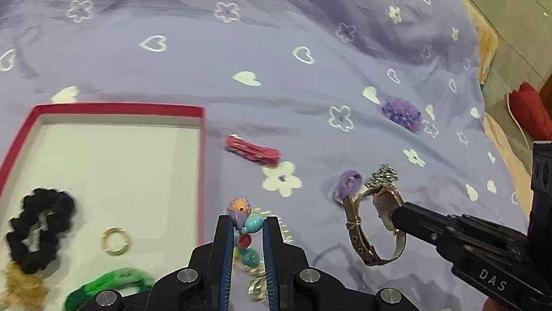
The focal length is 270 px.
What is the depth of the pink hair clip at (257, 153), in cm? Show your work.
Real span ≈ 6.2 cm
Opposite edges: (224, 141), (280, 161)
Span in pixels = √((280 − 224)² + (161 − 141)²) = 59 px
Distance = focal length × real span / span in pixels = 270 × 6.2 / 59 = 28.4 cm
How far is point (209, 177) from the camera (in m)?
0.258
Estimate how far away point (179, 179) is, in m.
0.248
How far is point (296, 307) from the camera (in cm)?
6.5
